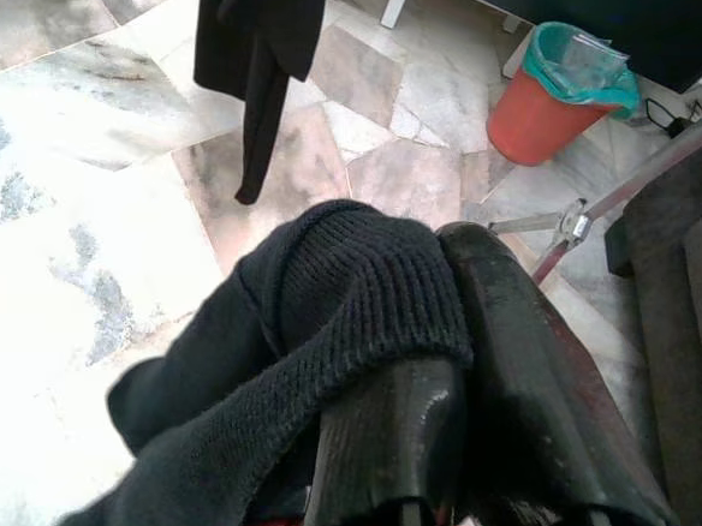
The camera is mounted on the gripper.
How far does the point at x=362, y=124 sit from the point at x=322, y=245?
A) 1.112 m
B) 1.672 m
A
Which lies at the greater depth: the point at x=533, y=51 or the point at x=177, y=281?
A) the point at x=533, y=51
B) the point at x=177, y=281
A
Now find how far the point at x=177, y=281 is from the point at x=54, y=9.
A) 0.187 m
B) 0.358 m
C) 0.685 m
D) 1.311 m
C
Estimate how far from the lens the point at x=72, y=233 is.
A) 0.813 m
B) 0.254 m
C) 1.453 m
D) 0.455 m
A
